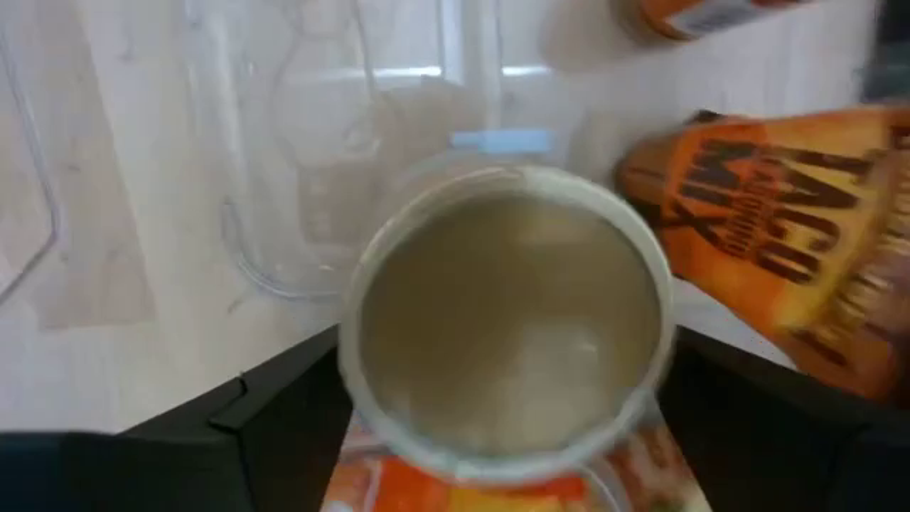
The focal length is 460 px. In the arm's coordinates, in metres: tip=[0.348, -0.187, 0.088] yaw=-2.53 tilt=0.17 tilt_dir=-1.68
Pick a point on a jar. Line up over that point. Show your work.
Jar: pixel (505, 334)
Going straight down, the gripper lands at: (501, 335)
Gap right in the image ≈ -0.004 m
Gap up in the image ≈ 0.009 m
Image right, in the arm's axes = (cos(yaw), sin(yaw)) = (cos(-2.53), sin(-2.53)) = (-0.819, -0.574)
Image up, in the arm's axes = (-sin(yaw), cos(yaw)) = (0.574, -0.819)
Move = gap right × image right + gap up × image up = -0.004 × (-0.819, -0.574) + 0.009 × (0.574, -0.819) = (0.008, -0.005) m
New position = tip + move = (0.348, -0.187) + (0.008, -0.005) = (0.356, -0.192) m
Distance to move = √(0.008² + (-0.005)²) = 0.009 m
Lined up before the move (within 0.02 m)? 0.009 < 0.02, so yes
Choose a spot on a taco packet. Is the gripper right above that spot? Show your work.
Taco packet: pixel (796, 214)
Going straight down, the gripper lands at: (501, 335)
Gap right in the image ≈ 0.076 m
Gap up in the image ≈ 0.028 m
Image right, in the arm's axes = (cos(yaw), sin(yaw)) = (cos(-2.53), sin(-2.53)) = (-0.819, -0.574)
Image up, in the arm's axes = (-sin(yaw), cos(yaw)) = (0.574, -0.819)
Move = gap right × image right + gap up × image up = 0.076 × (-0.819, -0.574) + 0.028 × (0.574, -0.819) = (-0.046, -0.067) m
New position = tip + move = (0.348, -0.187) + (-0.046, -0.067) = (0.302, -0.254) m
Distance to move = √((-0.046)² + (-0.067)²) = 0.081 m
Lined up (within 0.02 m)? 0.081 ≥ 0.02, so no
